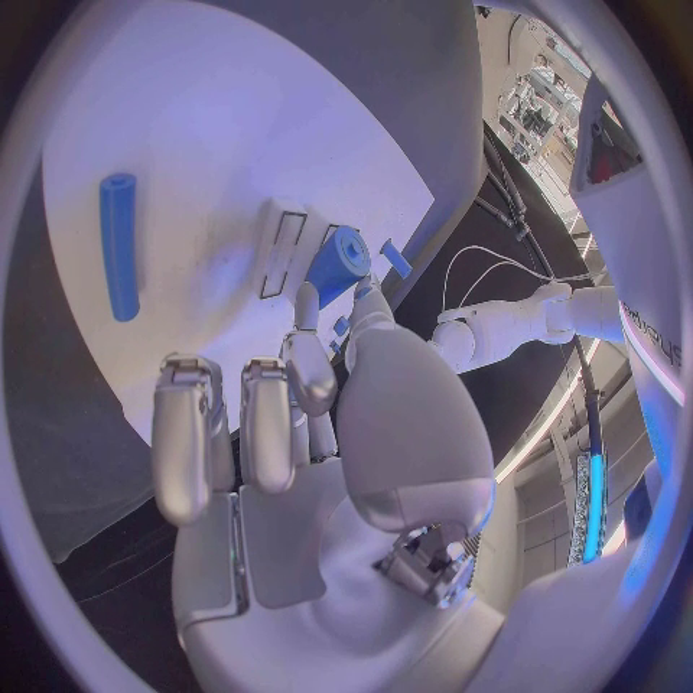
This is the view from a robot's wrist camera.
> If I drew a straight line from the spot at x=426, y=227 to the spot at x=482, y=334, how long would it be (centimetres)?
It comes to 20.7cm.
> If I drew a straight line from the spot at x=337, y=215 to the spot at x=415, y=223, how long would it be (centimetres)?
It comes to 18.8cm.
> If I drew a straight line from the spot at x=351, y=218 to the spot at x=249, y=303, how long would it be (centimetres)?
It comes to 10.7cm.
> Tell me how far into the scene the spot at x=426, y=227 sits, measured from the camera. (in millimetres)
Its depth is about 331mm.
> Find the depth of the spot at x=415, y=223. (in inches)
I'd estimate 10.7in.
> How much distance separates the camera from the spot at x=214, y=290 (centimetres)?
I'd estimate 10.9cm.
